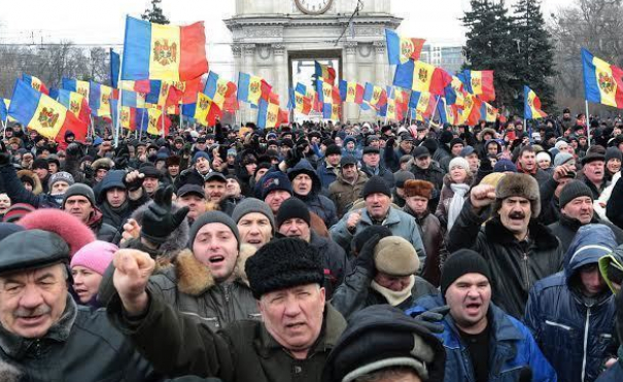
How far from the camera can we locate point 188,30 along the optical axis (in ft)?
46.2

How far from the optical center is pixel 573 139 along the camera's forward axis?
15.6 metres

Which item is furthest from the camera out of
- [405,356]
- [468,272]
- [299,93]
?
[299,93]

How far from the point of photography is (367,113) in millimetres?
52239

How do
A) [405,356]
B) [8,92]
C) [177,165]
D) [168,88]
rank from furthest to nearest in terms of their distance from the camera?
[8,92]
[168,88]
[177,165]
[405,356]

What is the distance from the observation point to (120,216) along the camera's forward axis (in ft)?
26.3

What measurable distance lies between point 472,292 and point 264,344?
3.92ft

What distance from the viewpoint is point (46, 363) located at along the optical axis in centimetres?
288

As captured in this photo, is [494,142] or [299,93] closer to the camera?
[494,142]

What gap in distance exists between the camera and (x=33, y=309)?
2.89m

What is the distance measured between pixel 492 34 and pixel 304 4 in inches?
516

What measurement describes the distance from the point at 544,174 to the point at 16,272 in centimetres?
735

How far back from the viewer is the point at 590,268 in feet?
12.8

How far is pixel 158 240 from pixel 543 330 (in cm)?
210

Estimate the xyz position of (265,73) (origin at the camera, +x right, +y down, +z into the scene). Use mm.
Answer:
(-3220, -8186, 53233)

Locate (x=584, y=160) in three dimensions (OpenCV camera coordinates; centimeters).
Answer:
(296, -33, 813)

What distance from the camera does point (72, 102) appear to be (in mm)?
19140

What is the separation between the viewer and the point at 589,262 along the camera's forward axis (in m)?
3.86

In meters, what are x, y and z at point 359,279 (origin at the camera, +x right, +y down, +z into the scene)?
(0.28, 0.51, 4.40)

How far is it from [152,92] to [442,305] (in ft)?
60.8

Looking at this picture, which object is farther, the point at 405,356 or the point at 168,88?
the point at 168,88

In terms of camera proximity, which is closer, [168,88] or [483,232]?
[483,232]

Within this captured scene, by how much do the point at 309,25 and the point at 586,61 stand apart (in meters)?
38.0
